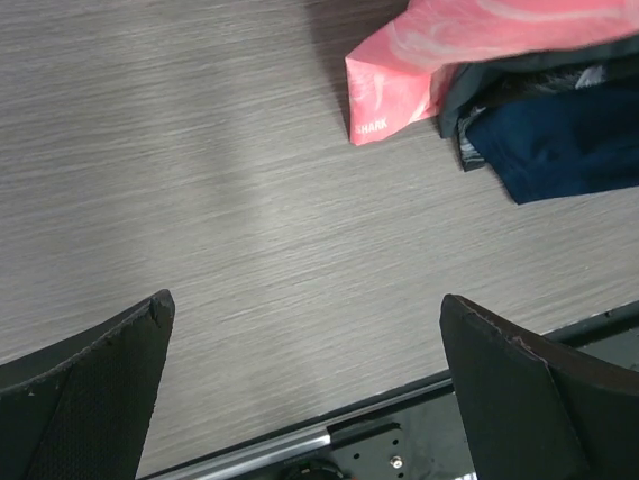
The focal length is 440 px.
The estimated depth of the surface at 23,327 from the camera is 322 millimetres.
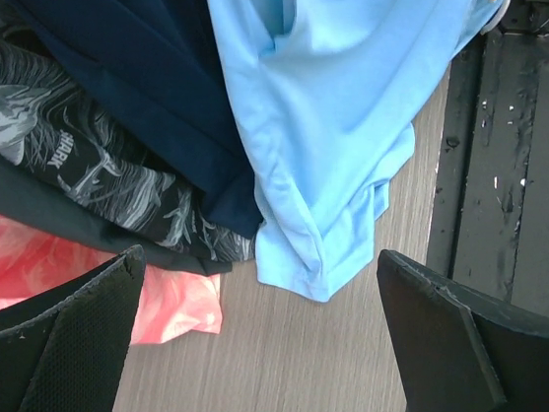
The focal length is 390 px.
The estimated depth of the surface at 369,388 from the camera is 420 millimetres.
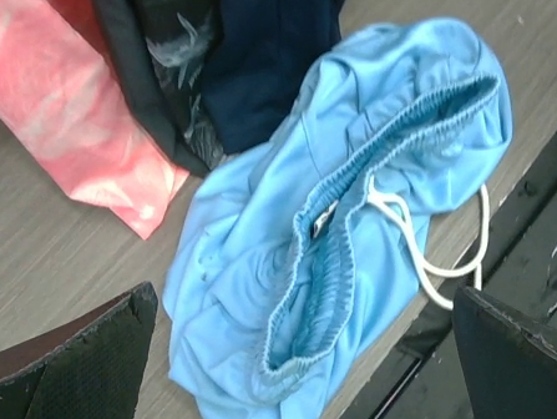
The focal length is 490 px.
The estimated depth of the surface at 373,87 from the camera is 408 millimetres.
